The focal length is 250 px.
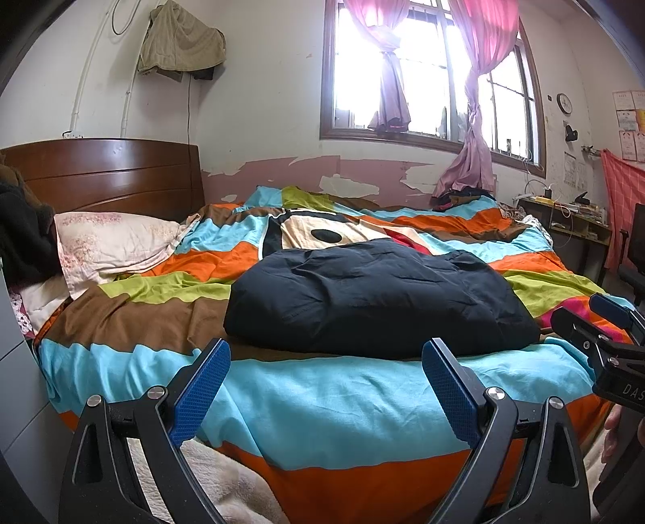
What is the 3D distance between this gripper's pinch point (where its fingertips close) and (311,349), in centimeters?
19.4

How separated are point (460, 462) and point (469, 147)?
1694mm

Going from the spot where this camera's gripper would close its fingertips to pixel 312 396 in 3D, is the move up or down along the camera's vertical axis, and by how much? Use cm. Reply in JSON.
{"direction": "down", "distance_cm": 9.7}

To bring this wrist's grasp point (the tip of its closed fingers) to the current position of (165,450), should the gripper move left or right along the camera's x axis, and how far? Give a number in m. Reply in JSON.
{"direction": "left", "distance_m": 0.042}

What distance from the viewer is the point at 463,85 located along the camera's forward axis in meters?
1.158

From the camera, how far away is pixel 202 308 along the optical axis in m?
0.394

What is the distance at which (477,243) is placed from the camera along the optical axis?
93.2cm

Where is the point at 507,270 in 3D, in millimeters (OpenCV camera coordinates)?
(535, -6, 576)

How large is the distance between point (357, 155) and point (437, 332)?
4.570 ft

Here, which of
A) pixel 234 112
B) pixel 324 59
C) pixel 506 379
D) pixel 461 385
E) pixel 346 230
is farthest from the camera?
pixel 234 112

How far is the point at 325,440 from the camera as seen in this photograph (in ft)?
0.661

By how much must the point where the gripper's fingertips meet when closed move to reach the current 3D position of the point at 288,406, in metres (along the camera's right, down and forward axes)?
(-0.036, 0.104, 0.098)

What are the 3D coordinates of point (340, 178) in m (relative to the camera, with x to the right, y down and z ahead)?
(0.110, -0.599, 1.495)

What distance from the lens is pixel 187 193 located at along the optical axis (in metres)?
1.354

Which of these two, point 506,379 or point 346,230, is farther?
point 346,230

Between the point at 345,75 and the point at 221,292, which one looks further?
the point at 345,75

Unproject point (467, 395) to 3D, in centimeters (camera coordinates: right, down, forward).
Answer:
(5.0, 4.3, 6.8)

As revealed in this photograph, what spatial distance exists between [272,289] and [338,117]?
1483mm

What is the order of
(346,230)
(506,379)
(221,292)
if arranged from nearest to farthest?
(506,379) < (221,292) < (346,230)

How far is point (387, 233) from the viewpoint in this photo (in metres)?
0.919

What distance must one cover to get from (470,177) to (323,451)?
1663 mm

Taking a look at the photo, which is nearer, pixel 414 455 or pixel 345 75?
pixel 414 455

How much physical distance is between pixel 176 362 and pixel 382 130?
62.81 inches

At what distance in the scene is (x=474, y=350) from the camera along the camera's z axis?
0.310m

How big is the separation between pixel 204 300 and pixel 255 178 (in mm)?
1323

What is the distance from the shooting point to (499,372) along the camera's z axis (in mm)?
241

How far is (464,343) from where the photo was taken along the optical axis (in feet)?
1.018
